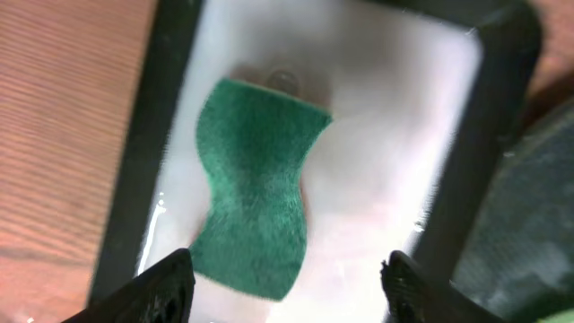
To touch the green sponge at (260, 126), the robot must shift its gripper 14mm left, 21mm up and 75mm forward.
